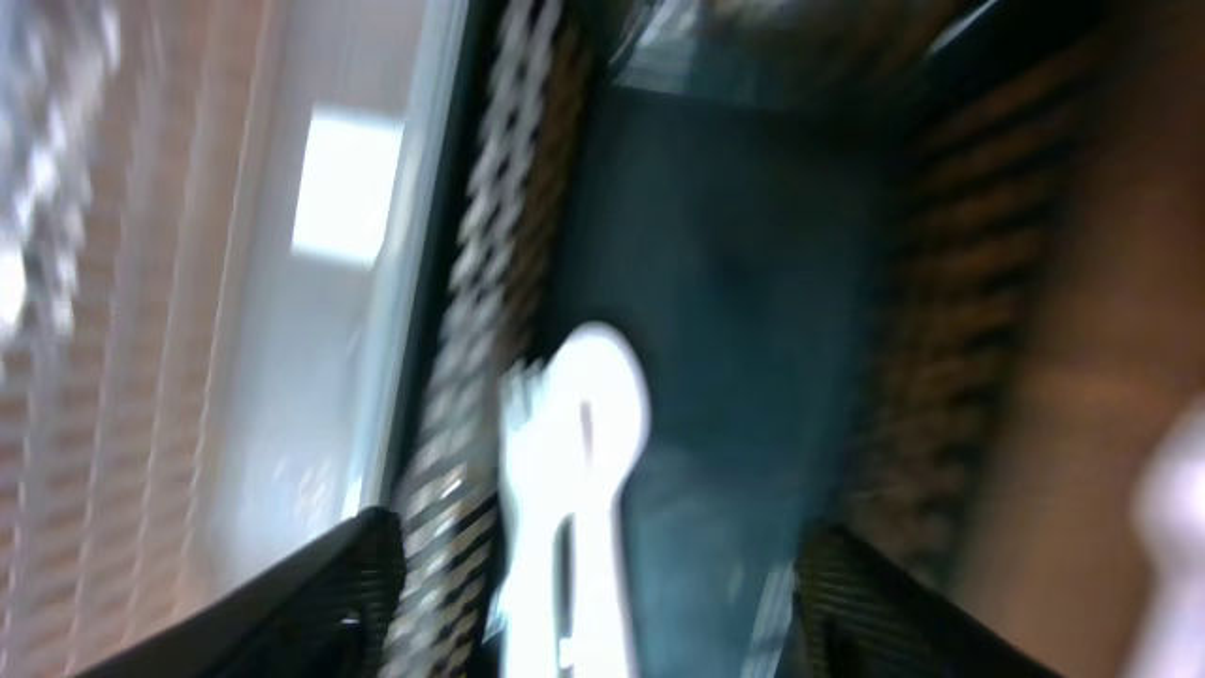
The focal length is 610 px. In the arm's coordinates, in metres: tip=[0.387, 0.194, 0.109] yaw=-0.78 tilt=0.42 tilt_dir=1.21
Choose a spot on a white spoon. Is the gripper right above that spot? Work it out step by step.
White spoon: at (595, 377)
Spot straight below the gripper: (660, 420)
Offset right in the picture ≈ -0.023 m
Offset up in the picture ≈ 0.014 m
Picture right, in the arm's axes = (cos(yaw), sin(yaw)) = (cos(-0.78), sin(-0.78)) = (0.711, -0.703)
Picture up, in the arm's axes = (-sin(yaw), cos(yaw)) = (0.703, 0.711)
Move = offset right × picture right + offset up × picture up = -0.023 × (0.711, -0.703) + 0.014 × (0.703, 0.711) = (-0.007, 0.026) m
Target = tip + move = (0.387, 0.194) + (-0.007, 0.026) = (0.380, 0.220) m
Distance to move = √((-0.007)² + 0.026²) = 0.027 m
Lined up (within 0.02 m)? 0.027 ≥ 0.02, so no
